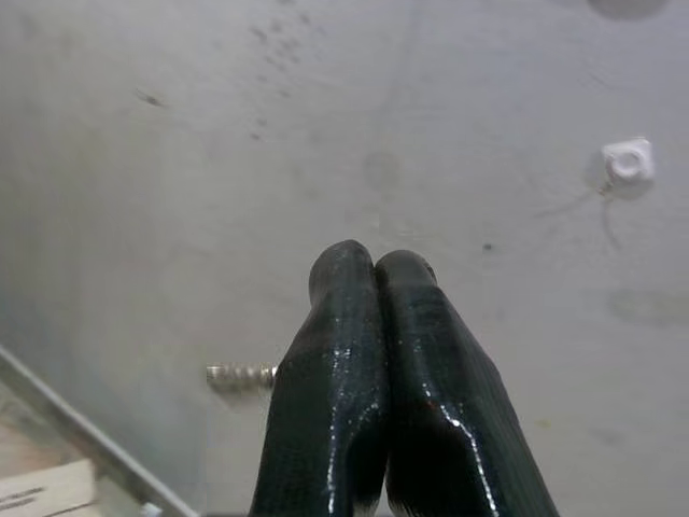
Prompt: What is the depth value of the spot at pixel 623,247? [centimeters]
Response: Close to 49.8 cm.

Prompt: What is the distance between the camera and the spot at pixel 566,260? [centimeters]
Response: That's 52.5 cm.

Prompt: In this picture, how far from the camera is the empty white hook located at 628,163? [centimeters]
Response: Looks like 47.7 cm.

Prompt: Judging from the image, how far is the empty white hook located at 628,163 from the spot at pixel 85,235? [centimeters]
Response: 92.9 cm

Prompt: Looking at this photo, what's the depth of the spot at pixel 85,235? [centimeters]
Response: It's about 88.3 cm away.

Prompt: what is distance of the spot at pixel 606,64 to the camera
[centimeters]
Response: The camera is 47.4 cm from the spot at pixel 606,64.

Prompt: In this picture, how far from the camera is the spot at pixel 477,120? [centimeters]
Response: Around 53.8 cm.

